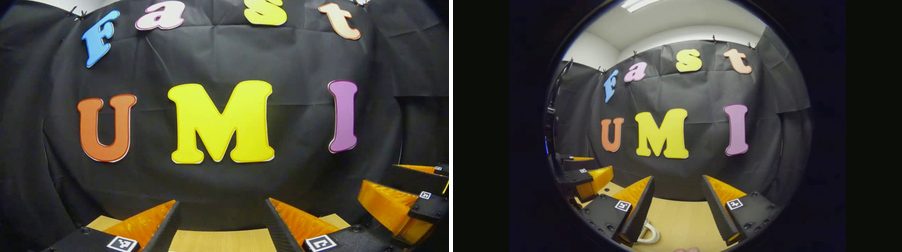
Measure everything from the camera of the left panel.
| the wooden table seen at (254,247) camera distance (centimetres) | 42.5 |
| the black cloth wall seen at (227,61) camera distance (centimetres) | 52.7 |
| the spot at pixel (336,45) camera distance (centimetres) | 53.5 |
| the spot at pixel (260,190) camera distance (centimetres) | 50.7 |
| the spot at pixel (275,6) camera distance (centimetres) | 54.7 |
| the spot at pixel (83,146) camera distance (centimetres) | 50.3 |
